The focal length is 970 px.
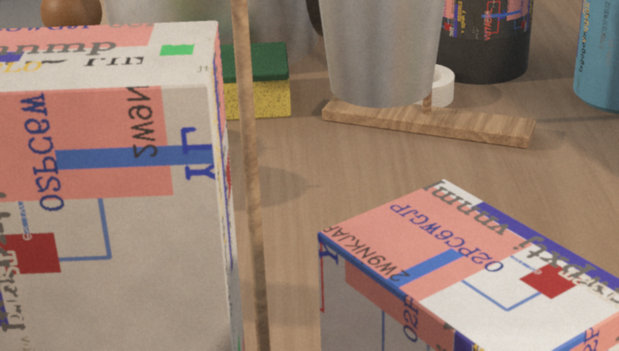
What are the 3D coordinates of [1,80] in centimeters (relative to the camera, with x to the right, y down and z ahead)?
(-10.2, -3.1, 32.2)

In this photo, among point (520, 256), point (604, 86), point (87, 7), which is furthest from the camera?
point (87, 7)

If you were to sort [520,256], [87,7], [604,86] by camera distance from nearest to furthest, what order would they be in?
[520,256], [604,86], [87,7]

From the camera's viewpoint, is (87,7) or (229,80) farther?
(87,7)

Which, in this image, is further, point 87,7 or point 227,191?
point 87,7

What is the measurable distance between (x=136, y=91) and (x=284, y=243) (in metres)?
0.308

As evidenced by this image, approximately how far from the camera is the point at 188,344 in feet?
1.201

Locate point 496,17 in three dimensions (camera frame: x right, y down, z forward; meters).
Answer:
(0.150, -0.127, 0.780)

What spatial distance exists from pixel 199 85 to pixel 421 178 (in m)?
0.382

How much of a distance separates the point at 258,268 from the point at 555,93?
1.384 ft

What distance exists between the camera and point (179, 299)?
0.356 m

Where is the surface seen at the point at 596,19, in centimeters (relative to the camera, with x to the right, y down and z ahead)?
(21.5, -11.7, 72.7)

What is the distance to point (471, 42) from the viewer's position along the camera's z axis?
31.20 inches

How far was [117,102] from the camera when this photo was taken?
31.6cm

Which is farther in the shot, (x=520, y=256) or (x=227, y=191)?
(x=227, y=191)

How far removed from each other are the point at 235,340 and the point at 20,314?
0.085 metres

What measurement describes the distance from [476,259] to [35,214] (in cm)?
15.2

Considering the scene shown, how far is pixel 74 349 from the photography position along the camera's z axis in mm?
366

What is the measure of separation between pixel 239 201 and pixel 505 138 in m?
0.203

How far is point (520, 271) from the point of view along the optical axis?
310 millimetres

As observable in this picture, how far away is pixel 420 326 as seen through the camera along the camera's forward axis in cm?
30.0

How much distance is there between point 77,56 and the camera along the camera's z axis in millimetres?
338

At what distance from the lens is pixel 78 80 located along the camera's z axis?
0.320m
